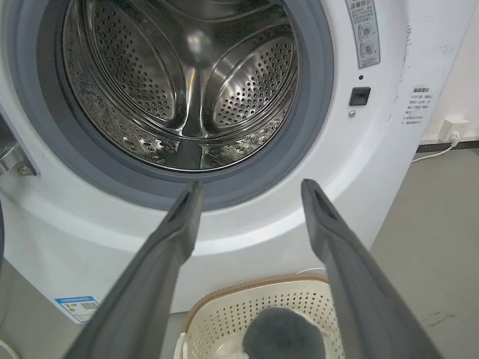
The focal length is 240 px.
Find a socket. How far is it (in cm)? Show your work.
Location: (454, 123)
Opposite edges: (448, 141), (458, 117)
Size in pixels = √((458 − 448)² + (141 − 117)²) = 26 px
Physical size ≈ 10.4 cm
Distance = focal length × physical size ÷ size in pixels = 240 × 10.4 ÷ 26 = 96.0 cm
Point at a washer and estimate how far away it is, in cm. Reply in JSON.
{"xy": [248, 95], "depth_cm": 66.9}
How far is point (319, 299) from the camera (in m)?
0.47
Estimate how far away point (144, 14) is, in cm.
52.9
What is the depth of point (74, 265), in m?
0.38
